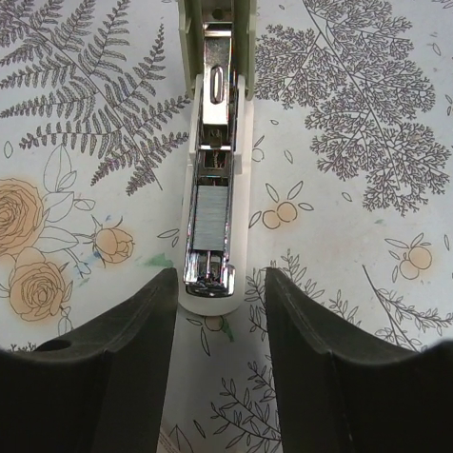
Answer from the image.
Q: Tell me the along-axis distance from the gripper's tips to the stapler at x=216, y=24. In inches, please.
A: 2.7
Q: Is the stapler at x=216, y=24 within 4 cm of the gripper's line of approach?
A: No
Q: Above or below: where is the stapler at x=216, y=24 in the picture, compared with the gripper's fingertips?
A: Above
